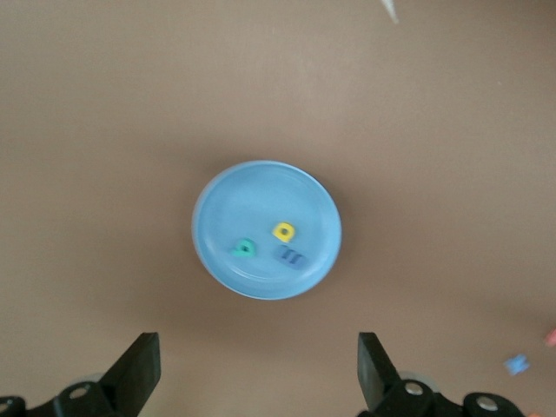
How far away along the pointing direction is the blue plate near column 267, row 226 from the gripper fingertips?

30.9 cm.

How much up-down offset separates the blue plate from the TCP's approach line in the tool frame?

1.6 cm up.

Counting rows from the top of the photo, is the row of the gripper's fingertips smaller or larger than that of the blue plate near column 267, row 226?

Larger.

